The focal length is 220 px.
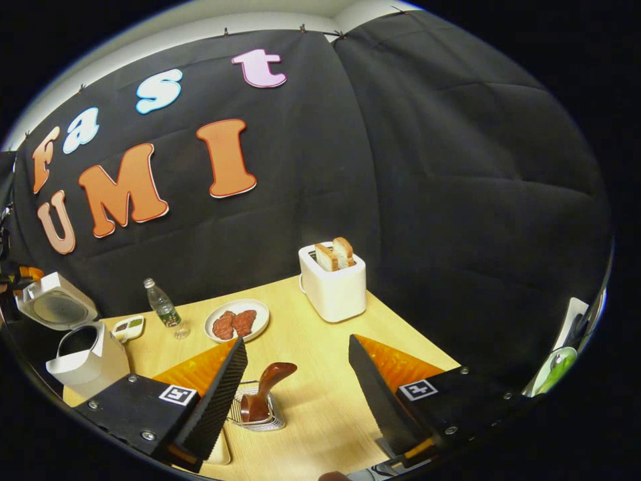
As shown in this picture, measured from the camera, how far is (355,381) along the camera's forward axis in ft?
1.056

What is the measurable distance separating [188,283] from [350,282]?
607mm

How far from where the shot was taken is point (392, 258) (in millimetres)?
805

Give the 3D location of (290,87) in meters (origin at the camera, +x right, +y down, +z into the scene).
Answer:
(-0.084, -0.633, 0.580)

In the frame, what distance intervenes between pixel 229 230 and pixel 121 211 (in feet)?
1.406

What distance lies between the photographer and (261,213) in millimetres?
699

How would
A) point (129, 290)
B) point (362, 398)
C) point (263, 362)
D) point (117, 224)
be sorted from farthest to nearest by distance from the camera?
point (129, 290) → point (117, 224) → point (263, 362) → point (362, 398)

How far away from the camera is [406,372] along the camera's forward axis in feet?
0.281

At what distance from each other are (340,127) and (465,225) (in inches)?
22.23

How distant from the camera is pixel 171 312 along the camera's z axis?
46.0 centimetres

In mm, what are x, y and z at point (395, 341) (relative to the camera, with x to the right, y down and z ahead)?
(173, 247, 404)

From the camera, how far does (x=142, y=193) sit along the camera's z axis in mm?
518

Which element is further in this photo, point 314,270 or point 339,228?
point 339,228

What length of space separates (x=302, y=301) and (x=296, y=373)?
0.274 metres

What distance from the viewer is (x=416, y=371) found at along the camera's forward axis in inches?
3.34

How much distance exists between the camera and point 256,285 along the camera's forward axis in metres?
0.779

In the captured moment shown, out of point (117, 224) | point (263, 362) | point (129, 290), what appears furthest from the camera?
point (129, 290)

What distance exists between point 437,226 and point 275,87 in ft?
2.521

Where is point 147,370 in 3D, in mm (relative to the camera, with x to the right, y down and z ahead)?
(-456, 408, 326)

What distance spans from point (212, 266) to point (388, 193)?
706 millimetres

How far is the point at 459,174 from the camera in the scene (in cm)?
49.6

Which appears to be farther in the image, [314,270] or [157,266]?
[157,266]

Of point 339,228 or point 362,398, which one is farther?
point 339,228
